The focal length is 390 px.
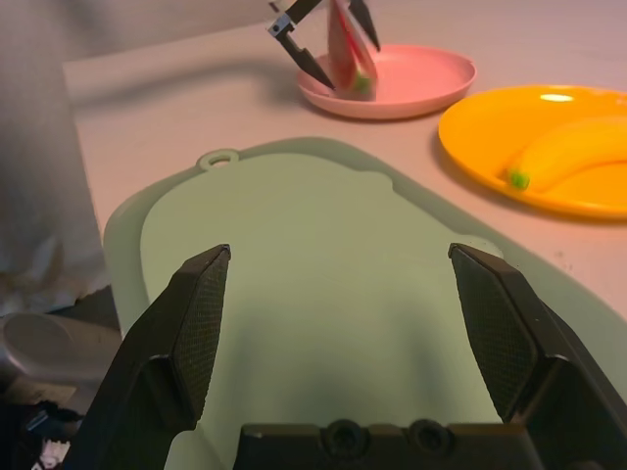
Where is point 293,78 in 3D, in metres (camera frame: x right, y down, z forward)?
(-0.018, -0.189, 0.467)

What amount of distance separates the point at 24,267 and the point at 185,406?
111.5cm

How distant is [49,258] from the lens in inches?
38.78

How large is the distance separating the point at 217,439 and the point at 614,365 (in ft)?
0.55

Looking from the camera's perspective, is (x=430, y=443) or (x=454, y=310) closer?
(x=430, y=443)

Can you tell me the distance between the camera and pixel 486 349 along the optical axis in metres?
0.10

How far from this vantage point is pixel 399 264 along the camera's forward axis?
21.7 cm

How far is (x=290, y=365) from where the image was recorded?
17.6 centimetres

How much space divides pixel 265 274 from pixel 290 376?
0.07m

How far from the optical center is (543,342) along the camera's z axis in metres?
0.08

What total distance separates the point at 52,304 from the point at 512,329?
1.23m

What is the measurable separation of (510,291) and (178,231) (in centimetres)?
20.7

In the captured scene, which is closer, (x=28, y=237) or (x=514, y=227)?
(x=514, y=227)

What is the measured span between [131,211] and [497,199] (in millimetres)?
255

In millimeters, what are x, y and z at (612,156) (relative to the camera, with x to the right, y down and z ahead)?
(210, -54, 263)

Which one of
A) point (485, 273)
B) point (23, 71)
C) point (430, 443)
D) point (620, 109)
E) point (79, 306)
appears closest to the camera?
point (430, 443)

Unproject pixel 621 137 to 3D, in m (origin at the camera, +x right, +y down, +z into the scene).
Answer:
(0.214, -0.066, 0.260)

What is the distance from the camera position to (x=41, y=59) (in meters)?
0.77

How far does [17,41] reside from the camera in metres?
0.74

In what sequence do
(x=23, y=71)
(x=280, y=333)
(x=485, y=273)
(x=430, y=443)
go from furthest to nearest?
(x=23, y=71) → (x=280, y=333) → (x=485, y=273) → (x=430, y=443)

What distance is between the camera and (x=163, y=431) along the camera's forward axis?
0.273 feet

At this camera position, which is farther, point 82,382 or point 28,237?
point 28,237

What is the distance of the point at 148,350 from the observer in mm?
80
